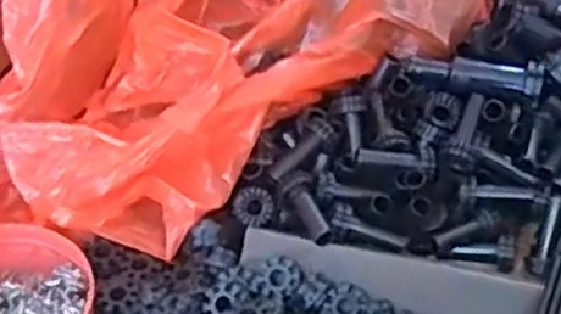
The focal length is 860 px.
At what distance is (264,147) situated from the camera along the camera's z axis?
43.0 cm

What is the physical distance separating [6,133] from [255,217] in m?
0.117

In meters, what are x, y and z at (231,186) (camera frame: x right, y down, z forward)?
(-0.023, 0.014, 0.410)

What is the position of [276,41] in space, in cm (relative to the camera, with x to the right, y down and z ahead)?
(-0.2, -6.0, 45.1)

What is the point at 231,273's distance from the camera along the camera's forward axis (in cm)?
39.4

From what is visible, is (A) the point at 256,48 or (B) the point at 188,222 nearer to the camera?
(B) the point at 188,222

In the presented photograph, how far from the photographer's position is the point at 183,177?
1.314 ft

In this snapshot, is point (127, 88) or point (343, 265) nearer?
point (343, 265)

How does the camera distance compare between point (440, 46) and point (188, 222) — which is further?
point (440, 46)

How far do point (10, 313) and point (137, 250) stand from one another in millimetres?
61

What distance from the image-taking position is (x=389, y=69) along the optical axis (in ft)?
1.436

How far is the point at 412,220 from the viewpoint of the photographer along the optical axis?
0.413m

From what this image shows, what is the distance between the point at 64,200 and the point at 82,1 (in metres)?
0.090

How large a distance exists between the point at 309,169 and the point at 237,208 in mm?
41

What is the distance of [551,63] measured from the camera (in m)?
0.432

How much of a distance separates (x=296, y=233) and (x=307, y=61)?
3.24 inches

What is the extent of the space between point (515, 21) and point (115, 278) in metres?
0.234

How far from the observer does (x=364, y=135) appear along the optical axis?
16.70 inches

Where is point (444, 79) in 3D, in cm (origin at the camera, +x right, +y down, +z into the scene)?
(8.2, -3.9, 42.6)

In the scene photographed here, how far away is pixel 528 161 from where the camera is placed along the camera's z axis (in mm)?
412

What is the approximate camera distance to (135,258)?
40.7cm
